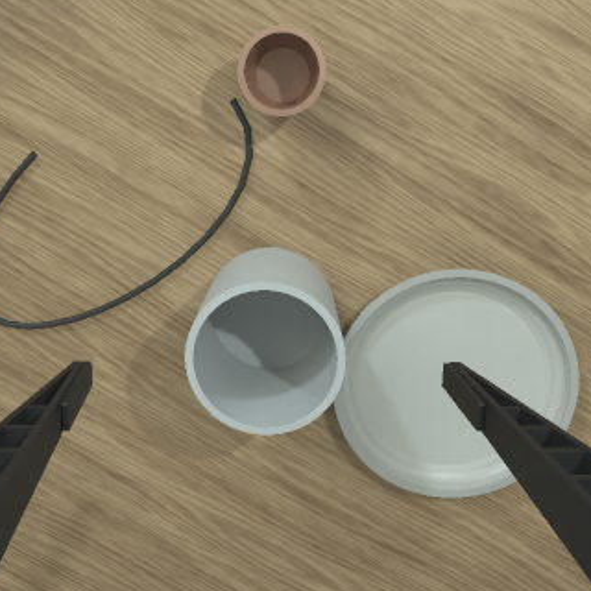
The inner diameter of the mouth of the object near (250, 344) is 77 mm.
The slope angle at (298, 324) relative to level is 0 deg.
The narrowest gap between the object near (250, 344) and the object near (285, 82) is 84 mm.
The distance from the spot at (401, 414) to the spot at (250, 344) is 113 mm.
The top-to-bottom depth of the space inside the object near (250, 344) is 90 mm.
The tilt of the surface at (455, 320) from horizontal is 0 deg.
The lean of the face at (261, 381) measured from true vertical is 0 deg.
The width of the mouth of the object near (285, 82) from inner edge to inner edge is 41 mm.
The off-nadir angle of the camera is 15 deg.
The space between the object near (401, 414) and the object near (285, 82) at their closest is 126 mm.
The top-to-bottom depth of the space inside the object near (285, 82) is 50 mm.
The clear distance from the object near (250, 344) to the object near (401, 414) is 7 mm.
